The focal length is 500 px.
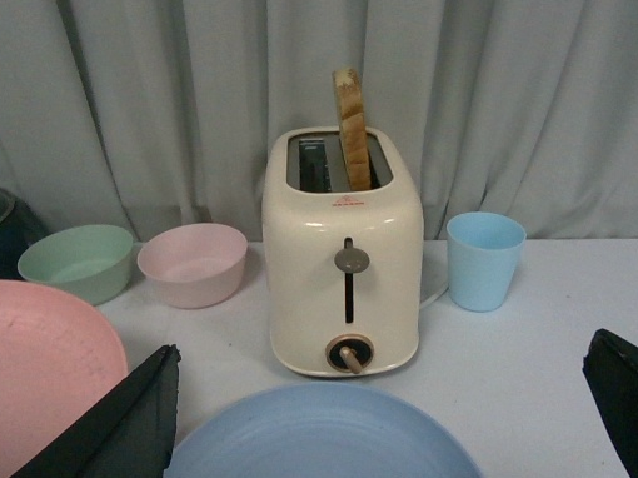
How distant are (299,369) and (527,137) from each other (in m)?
0.337

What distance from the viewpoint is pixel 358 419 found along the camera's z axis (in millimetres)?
381

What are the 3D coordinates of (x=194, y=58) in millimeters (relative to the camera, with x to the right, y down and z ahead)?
(-121, -176, 482)

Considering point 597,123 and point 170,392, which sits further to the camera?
point 597,123

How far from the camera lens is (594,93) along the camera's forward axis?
1.653ft

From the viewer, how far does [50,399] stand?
15.26 inches

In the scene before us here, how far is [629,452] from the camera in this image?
0.087 m

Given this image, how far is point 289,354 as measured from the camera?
0.418 meters

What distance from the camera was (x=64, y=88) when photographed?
508mm

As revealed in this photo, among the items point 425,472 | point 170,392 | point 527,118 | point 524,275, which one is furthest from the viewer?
point 524,275

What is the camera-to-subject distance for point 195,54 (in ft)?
1.574

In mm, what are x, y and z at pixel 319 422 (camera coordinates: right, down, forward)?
(0, 142, 385)

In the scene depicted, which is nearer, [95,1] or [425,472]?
[425,472]

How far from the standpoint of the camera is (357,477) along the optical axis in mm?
347

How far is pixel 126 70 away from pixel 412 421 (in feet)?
1.404

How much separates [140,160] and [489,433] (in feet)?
1.473

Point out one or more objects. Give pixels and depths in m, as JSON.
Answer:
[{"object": "light blue plate", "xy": [322, 456], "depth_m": 0.363}]

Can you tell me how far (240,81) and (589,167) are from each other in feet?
1.296
